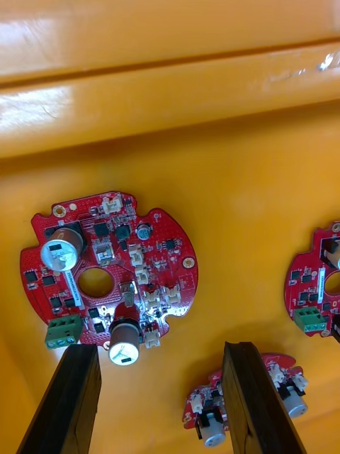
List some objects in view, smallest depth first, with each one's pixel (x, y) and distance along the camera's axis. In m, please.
red circuit board: [111, 217], 0.134 m
red circuit board: [308, 272], 0.183 m
red circuit board: [286, 363], 0.194 m

